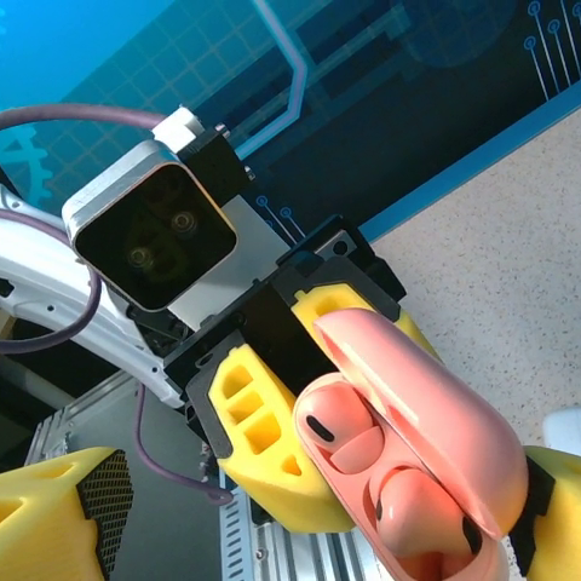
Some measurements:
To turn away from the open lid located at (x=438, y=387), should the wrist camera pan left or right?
Left.
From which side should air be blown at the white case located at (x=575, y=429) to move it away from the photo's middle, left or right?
Left.
